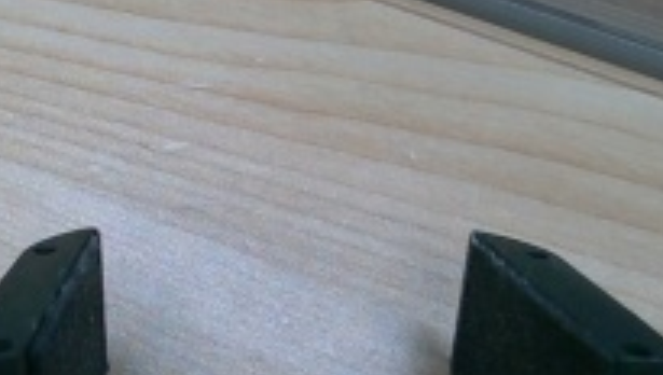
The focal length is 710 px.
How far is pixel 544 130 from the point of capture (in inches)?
5.48

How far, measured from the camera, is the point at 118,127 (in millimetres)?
127

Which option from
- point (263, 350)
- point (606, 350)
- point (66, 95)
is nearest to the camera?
point (606, 350)

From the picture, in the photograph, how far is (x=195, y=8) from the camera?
0.484 feet

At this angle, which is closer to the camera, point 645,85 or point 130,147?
point 130,147

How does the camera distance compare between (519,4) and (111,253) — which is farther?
(519,4)

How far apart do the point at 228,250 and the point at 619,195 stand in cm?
7.0

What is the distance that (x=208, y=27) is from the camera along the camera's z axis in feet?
0.47

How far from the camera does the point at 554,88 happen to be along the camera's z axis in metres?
0.15

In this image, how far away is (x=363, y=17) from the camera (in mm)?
151

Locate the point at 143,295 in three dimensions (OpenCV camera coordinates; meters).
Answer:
(-0.030, 0.017, 0.108)

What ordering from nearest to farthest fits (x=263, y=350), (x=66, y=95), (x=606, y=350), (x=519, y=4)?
1. (x=606, y=350)
2. (x=263, y=350)
3. (x=66, y=95)
4. (x=519, y=4)

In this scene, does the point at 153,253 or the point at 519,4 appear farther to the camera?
the point at 519,4

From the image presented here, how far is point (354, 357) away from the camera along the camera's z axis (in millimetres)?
107

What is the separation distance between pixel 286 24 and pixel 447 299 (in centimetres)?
6.7

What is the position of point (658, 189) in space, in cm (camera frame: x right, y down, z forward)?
(5.7, 0.1, 13.4)

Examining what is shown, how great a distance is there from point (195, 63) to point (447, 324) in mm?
69

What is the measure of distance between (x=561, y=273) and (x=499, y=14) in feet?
0.28

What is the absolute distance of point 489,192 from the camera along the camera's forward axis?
12.9cm

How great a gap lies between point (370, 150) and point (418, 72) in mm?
22

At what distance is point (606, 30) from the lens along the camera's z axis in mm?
155

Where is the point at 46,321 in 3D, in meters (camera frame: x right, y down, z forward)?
(-0.028, 0.013, 0.065)

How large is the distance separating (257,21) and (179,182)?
43 millimetres
